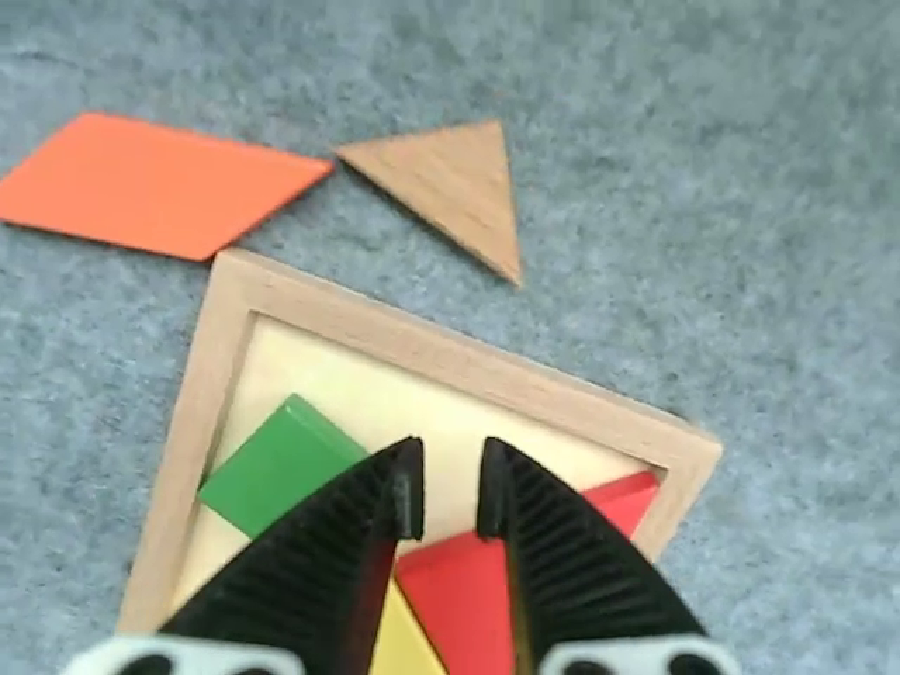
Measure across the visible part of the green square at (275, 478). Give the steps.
Physical size ~ 3.5 cm
Endpoints: (231, 523), (331, 422)
Size in the image = sqrt((331 - 231)**2 + (523 - 422)**2) = 142 px
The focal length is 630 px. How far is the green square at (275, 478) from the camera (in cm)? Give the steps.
Depth = focal length * physical size / size in the image = 630 * 3.5 / 142 = 15.5 cm
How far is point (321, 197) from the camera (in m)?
0.138
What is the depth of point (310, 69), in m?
0.130
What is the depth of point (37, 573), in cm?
17.1
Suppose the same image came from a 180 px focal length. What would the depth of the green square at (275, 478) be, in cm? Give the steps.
Depth = focal length * physical size / size in the image = 180 * 3.5 / 142 = 4.4 cm
